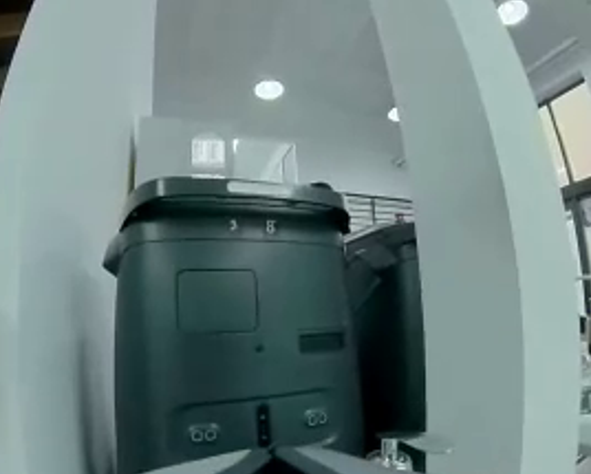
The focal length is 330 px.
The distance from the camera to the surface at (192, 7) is 150 inches.
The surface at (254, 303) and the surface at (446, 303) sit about 15 inches from each other.
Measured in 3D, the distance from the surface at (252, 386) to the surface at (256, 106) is 213 inches.
